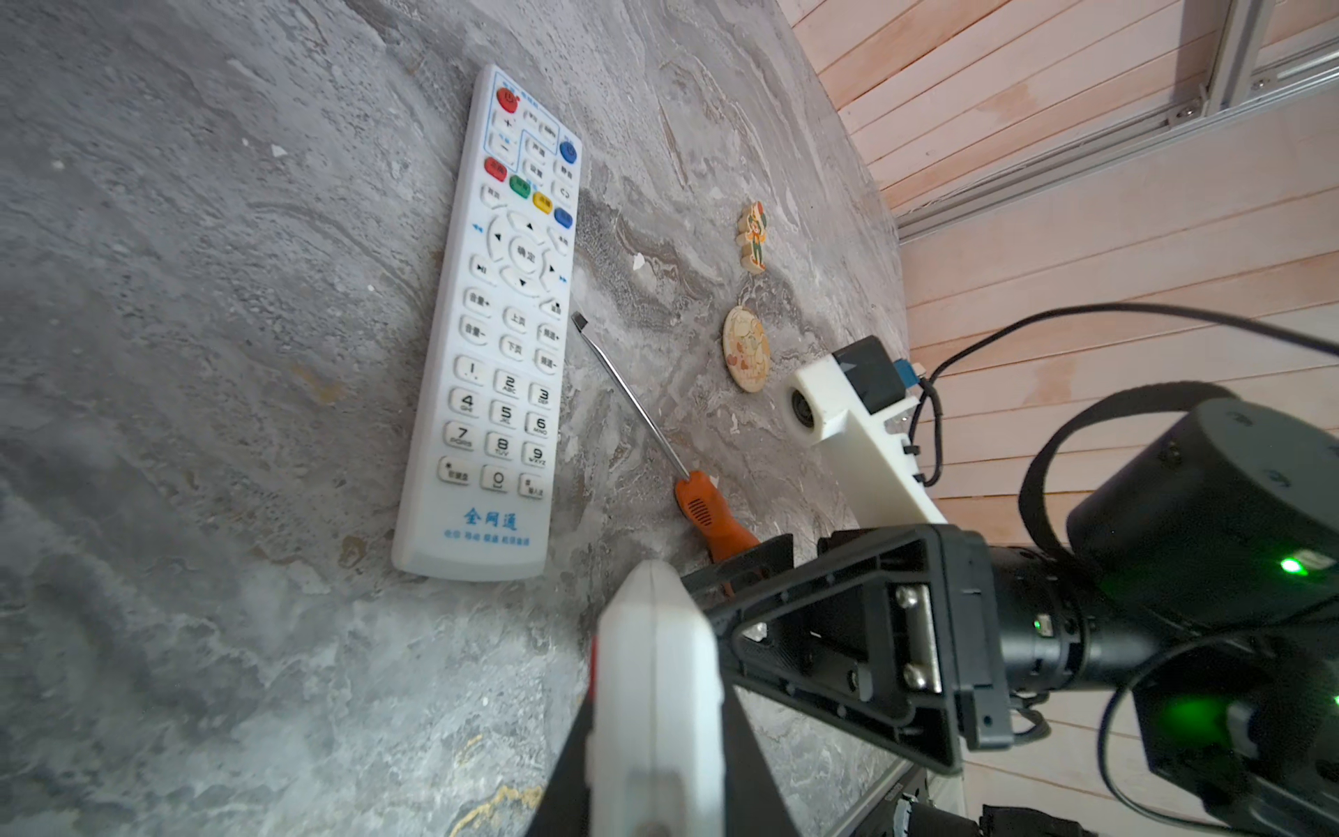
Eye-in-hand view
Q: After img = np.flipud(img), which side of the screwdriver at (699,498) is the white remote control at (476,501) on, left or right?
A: left
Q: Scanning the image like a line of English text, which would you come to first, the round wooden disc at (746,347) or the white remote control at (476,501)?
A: the white remote control
